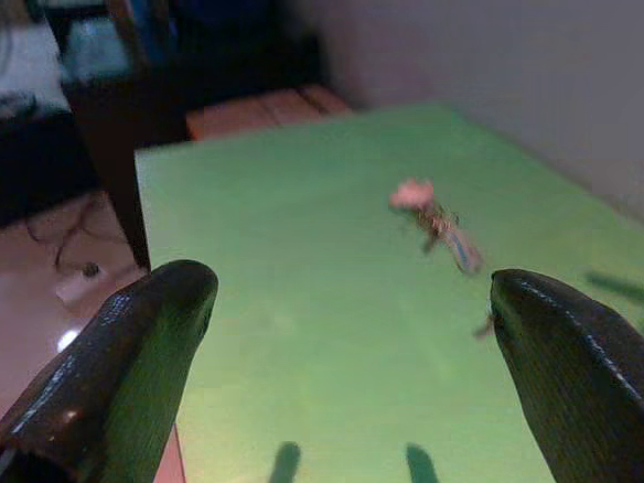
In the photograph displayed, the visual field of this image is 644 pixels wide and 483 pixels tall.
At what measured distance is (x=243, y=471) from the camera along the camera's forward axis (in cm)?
26.3

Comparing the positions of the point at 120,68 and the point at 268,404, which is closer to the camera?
the point at 268,404

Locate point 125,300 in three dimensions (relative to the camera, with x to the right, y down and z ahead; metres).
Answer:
(-0.033, 0.010, 0.075)

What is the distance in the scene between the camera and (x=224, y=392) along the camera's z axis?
0.996 feet

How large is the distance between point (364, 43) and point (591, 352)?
2.761 feet

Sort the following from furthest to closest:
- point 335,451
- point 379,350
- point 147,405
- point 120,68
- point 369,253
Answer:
point 120,68 → point 369,253 → point 379,350 → point 335,451 → point 147,405

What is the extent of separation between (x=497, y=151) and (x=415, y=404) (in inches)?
14.30

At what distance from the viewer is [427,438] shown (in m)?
0.28

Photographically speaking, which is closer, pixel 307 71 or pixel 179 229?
pixel 179 229

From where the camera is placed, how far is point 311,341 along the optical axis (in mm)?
335

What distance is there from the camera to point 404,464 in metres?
0.27

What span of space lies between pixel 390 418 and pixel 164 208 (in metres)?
0.32

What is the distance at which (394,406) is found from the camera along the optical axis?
29.5 cm

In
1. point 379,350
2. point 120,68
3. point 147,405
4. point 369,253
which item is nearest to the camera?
point 147,405

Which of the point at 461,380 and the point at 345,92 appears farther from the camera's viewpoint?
the point at 345,92

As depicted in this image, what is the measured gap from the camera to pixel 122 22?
3.643 feet

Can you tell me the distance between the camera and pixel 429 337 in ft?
1.10

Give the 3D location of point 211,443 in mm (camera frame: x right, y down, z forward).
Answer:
(-69, 126, 276)

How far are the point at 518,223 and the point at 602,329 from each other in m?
0.40

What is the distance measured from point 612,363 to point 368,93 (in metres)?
0.84

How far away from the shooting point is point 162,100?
903 millimetres

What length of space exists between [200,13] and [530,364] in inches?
44.32

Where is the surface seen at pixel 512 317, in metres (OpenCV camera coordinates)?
(0.039, 0.015, 0.091)
